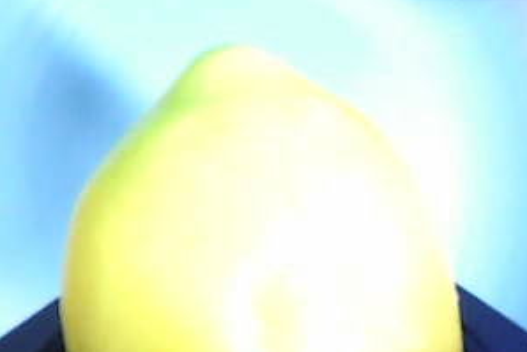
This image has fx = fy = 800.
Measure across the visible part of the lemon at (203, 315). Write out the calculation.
Physical span ≈ 4.9 cm
Edge pixels: (67, 344), (446, 265)
Span in pixels = √((446 − 67)² + (344 − 265)²) = 387 px
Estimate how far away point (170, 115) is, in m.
0.107
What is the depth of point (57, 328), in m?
0.111
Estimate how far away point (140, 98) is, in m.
0.327
